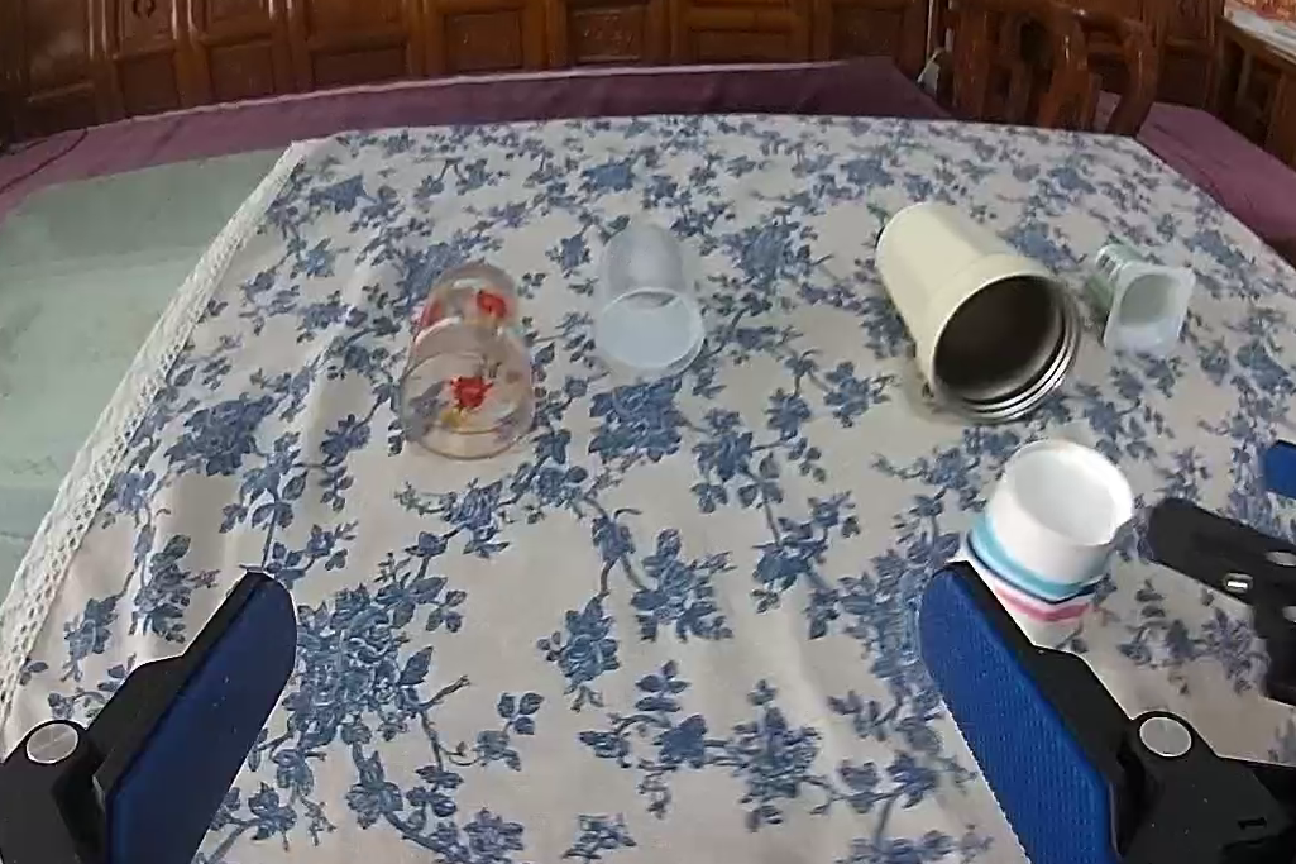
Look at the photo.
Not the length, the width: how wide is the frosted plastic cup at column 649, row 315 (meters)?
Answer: Best guess: 0.053 meters.
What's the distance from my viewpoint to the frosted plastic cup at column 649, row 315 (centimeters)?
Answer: 41.8 centimeters.
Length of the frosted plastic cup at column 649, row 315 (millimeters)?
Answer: Estimated 95 millimeters.
